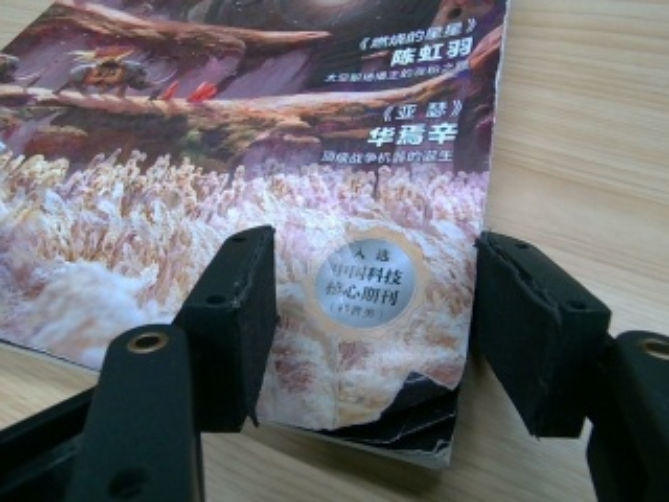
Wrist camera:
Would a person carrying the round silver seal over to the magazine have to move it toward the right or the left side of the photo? left
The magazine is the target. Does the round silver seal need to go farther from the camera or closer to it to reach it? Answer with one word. farther
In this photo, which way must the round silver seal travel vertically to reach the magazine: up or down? up
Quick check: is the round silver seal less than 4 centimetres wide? yes
